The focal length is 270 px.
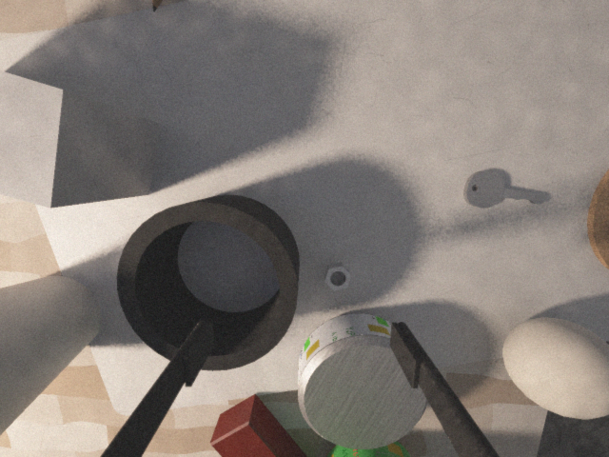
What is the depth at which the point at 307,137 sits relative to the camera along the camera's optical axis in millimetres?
171

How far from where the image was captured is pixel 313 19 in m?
0.157

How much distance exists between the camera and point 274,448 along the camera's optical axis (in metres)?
0.190

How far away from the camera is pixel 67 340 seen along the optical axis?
6.37 inches

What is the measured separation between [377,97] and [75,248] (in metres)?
0.226

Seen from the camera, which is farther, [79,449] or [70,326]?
[79,449]

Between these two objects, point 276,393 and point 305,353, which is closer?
point 305,353

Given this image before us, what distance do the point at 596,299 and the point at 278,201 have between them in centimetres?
23.8

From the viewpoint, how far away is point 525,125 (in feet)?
0.554

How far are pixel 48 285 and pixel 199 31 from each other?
0.185 meters

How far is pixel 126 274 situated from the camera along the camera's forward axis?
13.9 cm

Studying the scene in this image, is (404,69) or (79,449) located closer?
(404,69)

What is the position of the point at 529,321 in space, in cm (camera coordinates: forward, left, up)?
(17.9, -15.1, -6.2)

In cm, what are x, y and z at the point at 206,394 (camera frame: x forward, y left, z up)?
(20.9, 7.6, -13.0)

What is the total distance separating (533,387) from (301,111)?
21.8cm

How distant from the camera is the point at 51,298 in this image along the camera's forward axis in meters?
0.165

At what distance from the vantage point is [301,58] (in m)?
0.162
